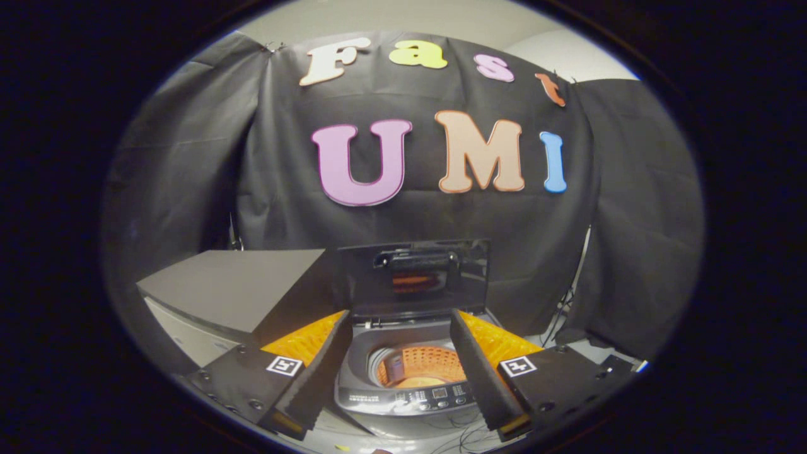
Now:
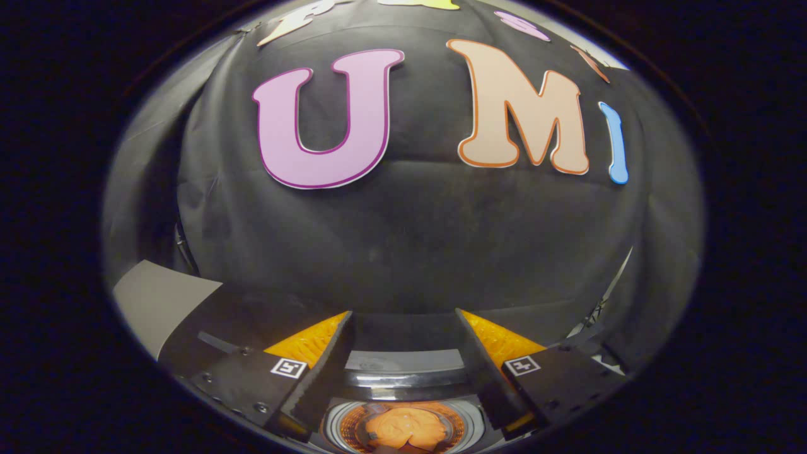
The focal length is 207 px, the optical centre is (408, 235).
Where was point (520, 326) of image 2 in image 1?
[495, 298]
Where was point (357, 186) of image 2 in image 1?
[383, 204]
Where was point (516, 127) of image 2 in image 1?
[470, 167]
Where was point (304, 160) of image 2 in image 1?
[354, 189]
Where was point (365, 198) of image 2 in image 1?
[389, 211]
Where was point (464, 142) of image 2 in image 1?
[442, 180]
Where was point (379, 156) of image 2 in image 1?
[398, 188]
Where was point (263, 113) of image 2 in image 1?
[322, 153]
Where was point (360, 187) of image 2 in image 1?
[385, 205]
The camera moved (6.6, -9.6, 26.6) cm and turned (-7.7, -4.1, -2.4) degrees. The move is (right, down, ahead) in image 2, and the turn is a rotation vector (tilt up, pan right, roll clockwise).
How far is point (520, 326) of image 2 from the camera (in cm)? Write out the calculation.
Match in image 1: (495, 298)
Lens distortion: too large to triangulate
Estimated depth ≈ 47.5 cm
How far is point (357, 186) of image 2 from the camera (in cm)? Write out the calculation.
Match in image 1: (383, 204)
Lens distortion: too large to triangulate
Estimated depth ≈ 32.8 cm
